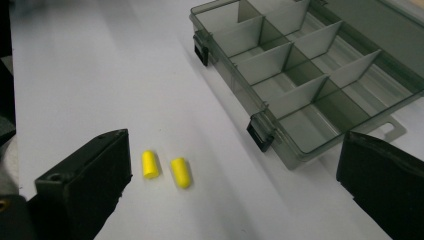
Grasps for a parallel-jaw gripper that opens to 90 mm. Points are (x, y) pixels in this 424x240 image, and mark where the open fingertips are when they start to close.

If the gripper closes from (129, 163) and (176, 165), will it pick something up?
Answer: No

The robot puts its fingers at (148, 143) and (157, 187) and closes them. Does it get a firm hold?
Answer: Yes

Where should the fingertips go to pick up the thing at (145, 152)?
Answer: [[132, 181], [166, 149]]

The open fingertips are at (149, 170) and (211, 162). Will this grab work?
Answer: No

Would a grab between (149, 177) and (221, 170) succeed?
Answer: No

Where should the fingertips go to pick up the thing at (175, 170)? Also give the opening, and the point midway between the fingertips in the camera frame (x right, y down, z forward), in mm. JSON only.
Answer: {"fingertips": [[171, 147], [195, 204]], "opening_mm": 56, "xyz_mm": [-25, 47, 187]}

